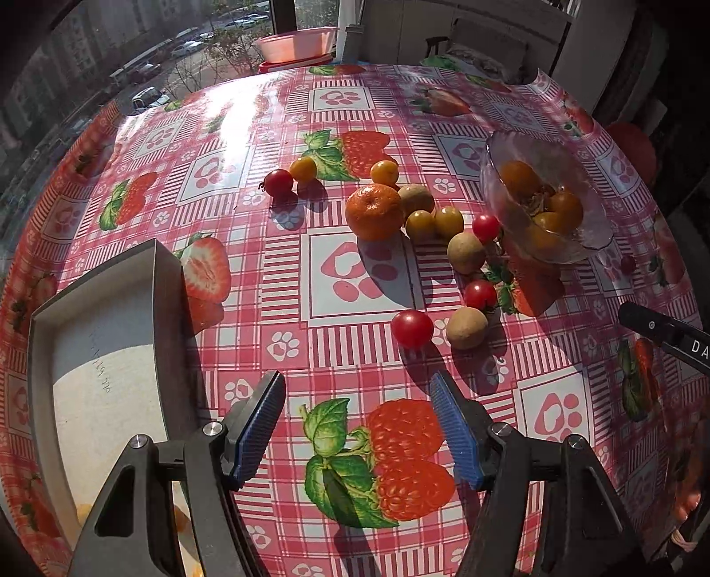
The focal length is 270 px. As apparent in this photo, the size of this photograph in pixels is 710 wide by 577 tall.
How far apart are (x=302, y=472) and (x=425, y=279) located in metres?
0.140

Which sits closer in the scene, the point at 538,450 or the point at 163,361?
the point at 538,450

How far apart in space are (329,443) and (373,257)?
4.67 inches

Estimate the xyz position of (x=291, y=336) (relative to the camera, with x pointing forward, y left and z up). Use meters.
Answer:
(0.159, 0.039, -0.019)

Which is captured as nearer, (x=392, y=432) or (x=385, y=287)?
(x=392, y=432)

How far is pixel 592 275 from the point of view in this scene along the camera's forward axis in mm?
180

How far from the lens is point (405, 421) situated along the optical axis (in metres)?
0.142

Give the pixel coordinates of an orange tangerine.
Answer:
(374, 212)

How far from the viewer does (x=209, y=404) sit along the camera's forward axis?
5.61 inches

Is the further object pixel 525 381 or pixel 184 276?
pixel 184 276

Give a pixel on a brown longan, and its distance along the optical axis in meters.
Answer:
(467, 327), 0.142 meters

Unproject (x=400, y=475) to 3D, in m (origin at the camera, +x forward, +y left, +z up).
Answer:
(0.131, -0.024, -0.096)

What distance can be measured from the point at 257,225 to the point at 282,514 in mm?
195

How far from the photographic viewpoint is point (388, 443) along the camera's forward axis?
138mm

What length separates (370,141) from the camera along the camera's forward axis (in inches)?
8.95

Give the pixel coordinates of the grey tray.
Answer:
[106,355]

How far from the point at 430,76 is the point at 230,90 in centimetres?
30.3

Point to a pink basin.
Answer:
(298, 44)

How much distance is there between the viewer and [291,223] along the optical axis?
0.621 ft

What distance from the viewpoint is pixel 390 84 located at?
0.280 metres

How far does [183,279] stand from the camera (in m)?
0.170

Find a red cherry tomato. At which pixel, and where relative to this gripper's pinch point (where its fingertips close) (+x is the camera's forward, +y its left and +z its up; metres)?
(411, 329), offset (0.014, -0.029, 0.021)
